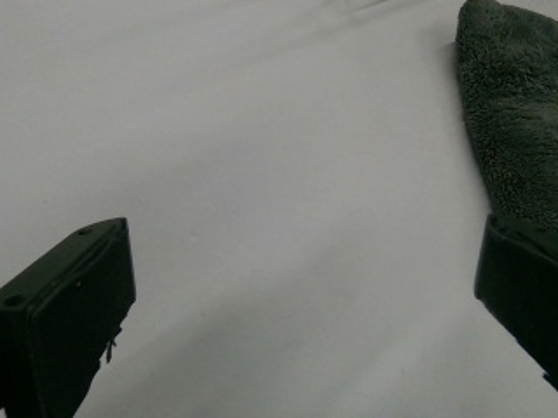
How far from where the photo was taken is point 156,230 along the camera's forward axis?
0.15 m

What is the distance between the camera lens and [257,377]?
12.7 cm

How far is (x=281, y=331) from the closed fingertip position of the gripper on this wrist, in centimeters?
4.3

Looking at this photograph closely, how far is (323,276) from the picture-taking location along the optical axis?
15.1 centimetres

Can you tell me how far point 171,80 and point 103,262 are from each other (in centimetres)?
16.1

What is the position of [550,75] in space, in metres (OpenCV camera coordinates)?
(0.150, -0.074, 0.214)

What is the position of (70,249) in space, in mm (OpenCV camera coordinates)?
(-41, 8, 73)

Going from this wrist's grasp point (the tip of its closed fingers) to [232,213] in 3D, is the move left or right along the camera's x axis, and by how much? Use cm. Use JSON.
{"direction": "left", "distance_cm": 2.6}

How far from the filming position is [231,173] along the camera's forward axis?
176 mm

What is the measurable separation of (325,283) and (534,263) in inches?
3.25

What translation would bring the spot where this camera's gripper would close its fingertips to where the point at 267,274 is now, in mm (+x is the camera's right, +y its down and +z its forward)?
(-10, 18, 35)

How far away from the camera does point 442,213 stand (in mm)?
176

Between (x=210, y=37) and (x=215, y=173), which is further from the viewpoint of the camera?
(x=210, y=37)

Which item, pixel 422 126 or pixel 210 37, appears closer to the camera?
pixel 422 126

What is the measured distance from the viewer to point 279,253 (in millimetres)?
154

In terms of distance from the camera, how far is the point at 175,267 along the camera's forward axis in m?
0.15

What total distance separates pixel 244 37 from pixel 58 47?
0.11 m

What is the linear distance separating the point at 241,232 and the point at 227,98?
8.6 centimetres

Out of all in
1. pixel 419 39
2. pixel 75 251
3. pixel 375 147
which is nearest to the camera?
pixel 75 251

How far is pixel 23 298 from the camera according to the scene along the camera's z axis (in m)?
0.06

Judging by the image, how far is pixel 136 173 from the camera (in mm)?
170

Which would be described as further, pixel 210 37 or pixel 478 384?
pixel 210 37

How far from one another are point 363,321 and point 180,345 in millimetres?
67

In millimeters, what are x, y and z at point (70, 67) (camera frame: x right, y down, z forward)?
(-118, -80, 209)

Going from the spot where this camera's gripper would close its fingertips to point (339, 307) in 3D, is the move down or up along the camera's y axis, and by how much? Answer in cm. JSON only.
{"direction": "down", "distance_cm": 3.0}

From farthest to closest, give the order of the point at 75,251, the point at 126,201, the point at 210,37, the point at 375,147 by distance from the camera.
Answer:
the point at 210,37 → the point at 375,147 → the point at 126,201 → the point at 75,251

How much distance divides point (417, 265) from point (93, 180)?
14.5 cm
